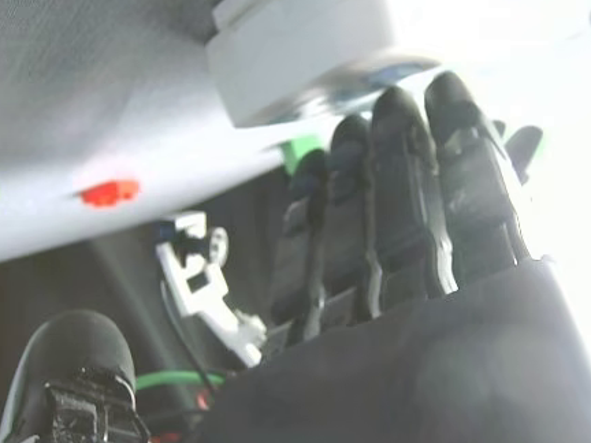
How far does the camera sit from the surface at (54,297)? Reply in plain English. Approximately 29.9 inches.
Say whether the surface at (17,305) is located less than 20 inches from the camera that shot this. nope
Estimate, in the real 3D scene, the distance from the surface at (138,257) to the surface at (386,28). Reply in plain English. About 32.1 inches, straight-line.
Distance from the surface at (251,6) to the surface at (54,297)? Reply in plain English. Around 29.7 inches.
What's the range from the camera to the surface at (251,6)? Reply in plain English. Estimated at 5.5 inches.
